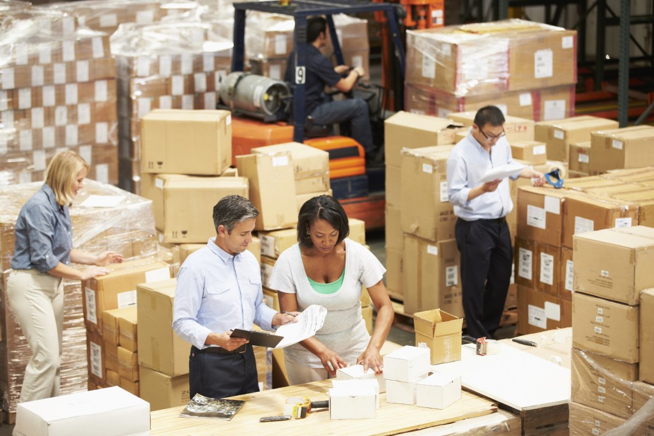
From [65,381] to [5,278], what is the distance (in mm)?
936

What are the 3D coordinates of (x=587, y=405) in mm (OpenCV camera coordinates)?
(1177, 847, 6929)

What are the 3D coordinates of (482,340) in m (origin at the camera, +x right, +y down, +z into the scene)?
(0.80, 0.63, 7.93)

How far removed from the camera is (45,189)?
29.4ft

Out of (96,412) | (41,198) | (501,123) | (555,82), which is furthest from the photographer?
(555,82)

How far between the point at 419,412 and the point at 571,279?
430 centimetres

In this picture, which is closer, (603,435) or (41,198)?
(603,435)

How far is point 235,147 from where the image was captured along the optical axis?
14.5 metres

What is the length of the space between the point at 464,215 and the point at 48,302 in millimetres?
3366

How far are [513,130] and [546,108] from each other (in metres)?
2.19

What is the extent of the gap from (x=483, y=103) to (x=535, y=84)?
24.7 inches

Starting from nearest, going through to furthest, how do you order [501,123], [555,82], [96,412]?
[96,412]
[501,123]
[555,82]

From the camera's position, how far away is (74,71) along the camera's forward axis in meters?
14.9

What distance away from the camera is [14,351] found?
32.7ft

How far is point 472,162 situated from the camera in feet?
35.9

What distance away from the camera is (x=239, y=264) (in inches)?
285

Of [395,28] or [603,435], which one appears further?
[395,28]

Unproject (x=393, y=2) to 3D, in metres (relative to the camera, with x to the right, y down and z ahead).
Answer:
(0.84, -2.73, 19.43)

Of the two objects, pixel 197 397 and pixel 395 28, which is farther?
pixel 395 28

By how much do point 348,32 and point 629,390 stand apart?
10.4m

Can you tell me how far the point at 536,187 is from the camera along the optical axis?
1131 centimetres

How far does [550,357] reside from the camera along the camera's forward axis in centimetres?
813

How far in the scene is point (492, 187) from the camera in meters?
10.8
